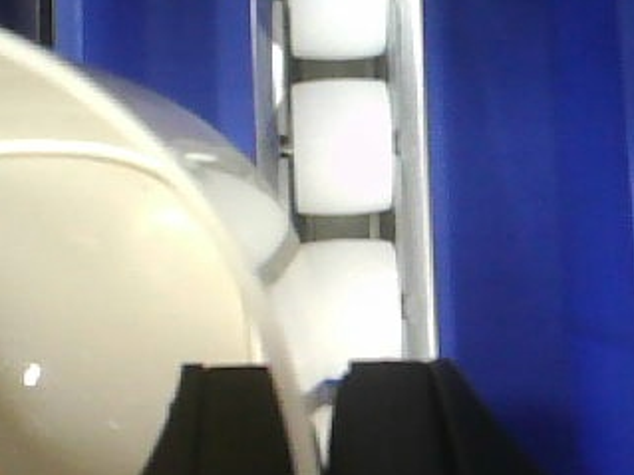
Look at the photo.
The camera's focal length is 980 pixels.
Question: How far is the point at (237,295) away from the point at (525,106)?
[a] 61.9 centimetres
[b] 122.8 centimetres
[c] 31.2 centimetres
Answer: a

Question: Report the depth value at the point at (603,474).
[a] 65.5 centimetres
[b] 37.6 centimetres
[c] 113.9 centimetres
Answer: a

Question: Identify whichever of the point at (86,452) and the point at (525,106) lies farther from the camera.
[a] the point at (525,106)
[b] the point at (86,452)
Answer: a

Question: If I drew a straight line from the point at (603,474) to the point at (466,114), how long would it be?
[a] 48.1 centimetres
[b] 27.8 centimetres
Answer: b

Question: Work out how far the point at (511,402) is from the point at (454,247).
[a] 6.2 centimetres
[b] 24.6 centimetres
[c] 12.3 centimetres
[d] 3.1 centimetres
Answer: c

